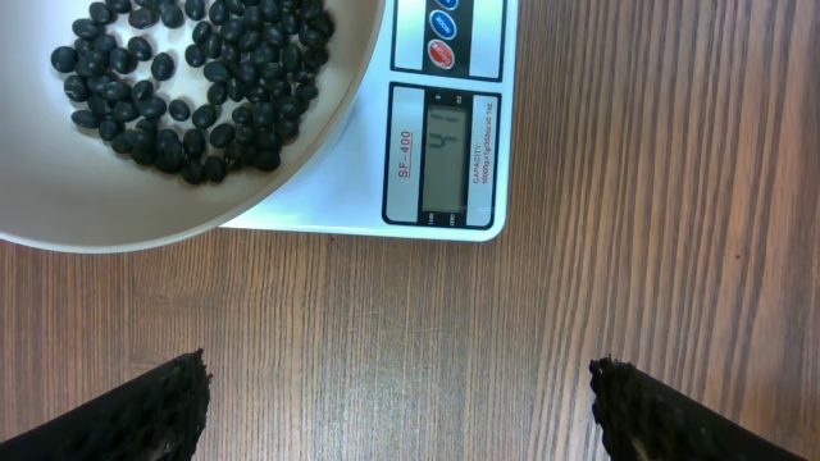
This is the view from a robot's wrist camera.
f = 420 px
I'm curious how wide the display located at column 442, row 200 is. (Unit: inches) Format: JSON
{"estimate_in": 0.7}

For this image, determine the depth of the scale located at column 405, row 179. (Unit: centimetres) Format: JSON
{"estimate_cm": 20.0}

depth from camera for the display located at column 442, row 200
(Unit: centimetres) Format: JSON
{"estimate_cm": 20.3}

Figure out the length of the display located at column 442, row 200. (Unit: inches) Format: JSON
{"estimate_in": 2.0}

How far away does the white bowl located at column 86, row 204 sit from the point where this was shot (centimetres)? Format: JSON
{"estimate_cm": 15.0}

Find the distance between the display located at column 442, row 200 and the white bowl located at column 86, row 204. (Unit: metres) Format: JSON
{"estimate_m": 0.144}

